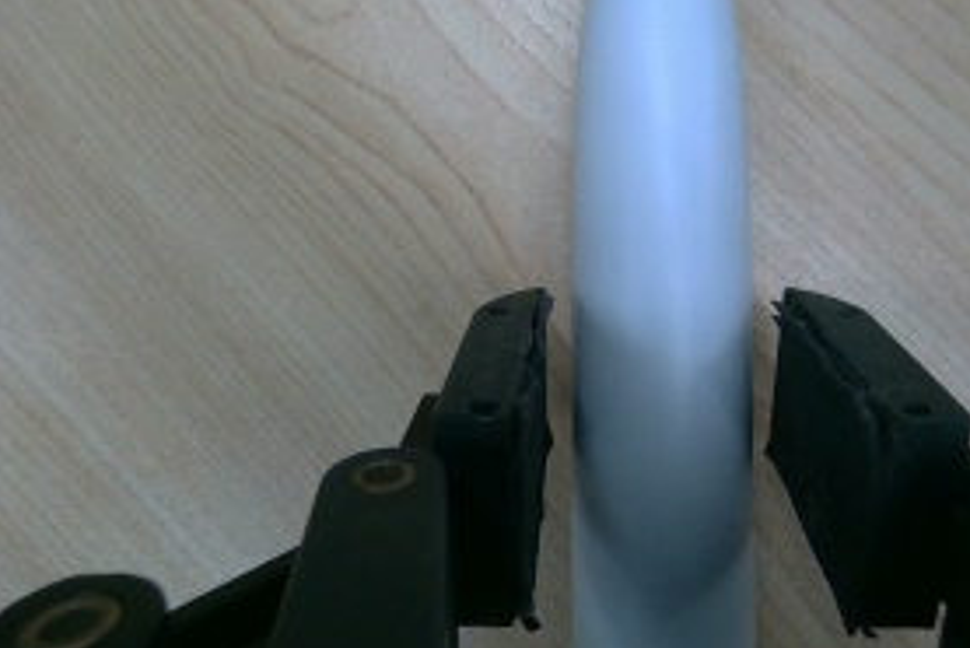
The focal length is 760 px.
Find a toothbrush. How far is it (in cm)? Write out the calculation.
Position in the image: (663, 274)
Endpoints: (576, 301), (751, 301)
Span in pixels = 751 − 576 = 175 px
Actual span ≈ 2.1 cm
Depth = focal length × actual span ÷ span in pixels = 760 × 2.1 ÷ 175 = 9.1 cm
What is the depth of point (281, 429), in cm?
11.9
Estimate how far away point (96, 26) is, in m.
0.120
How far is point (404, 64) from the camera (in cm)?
11.9
